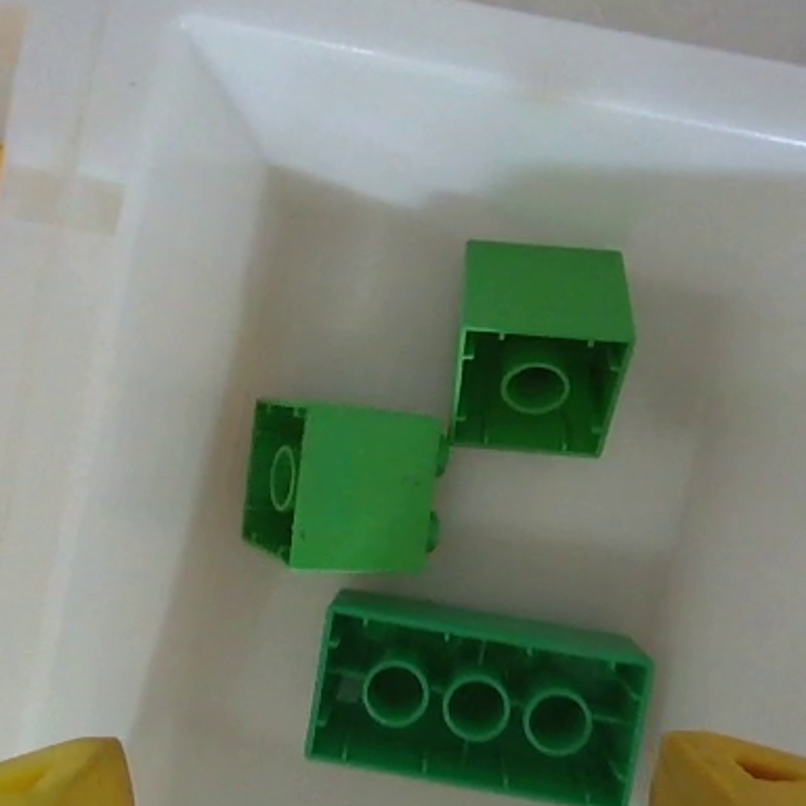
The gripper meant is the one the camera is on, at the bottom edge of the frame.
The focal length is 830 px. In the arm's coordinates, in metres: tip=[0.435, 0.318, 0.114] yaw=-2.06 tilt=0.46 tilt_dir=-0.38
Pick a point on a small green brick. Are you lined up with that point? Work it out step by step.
Small green brick: at (341, 477)
Spot straight below the gripper: (407, 653)
Gap right in the picture ≈ -0.011 m
Gap up in the picture ≈ 0.034 m
Picture right, in the arm's axes = (cos(yaw), sin(yaw)) = (cos(-2.06), sin(-2.06)) = (-0.470, -0.883)
Picture up, in the arm's axes = (-sin(yaw), cos(yaw)) = (0.883, -0.470)
Move = gap right × picture right + gap up × picture up = -0.011 × (-0.470, -0.883) + 0.034 × (0.883, -0.470) = (0.035, -0.006) m
New position = tip + move = (0.435, 0.318) + (0.035, -0.006) = (0.470, 0.312) m
Length of the move = √(0.035² + (-0.006)²) = 0.036 m
Lined up (within 0.02 m)? 0.036 ≥ 0.02, so no
